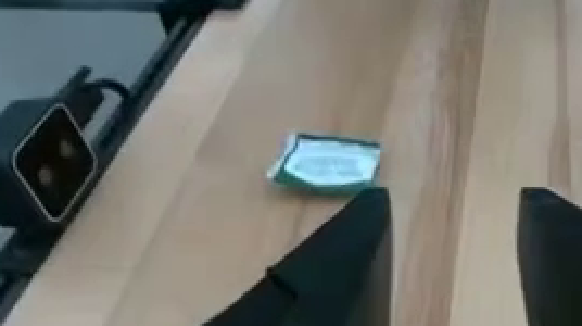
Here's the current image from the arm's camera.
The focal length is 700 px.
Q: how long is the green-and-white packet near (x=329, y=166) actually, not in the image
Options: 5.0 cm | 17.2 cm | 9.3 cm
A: 5.0 cm
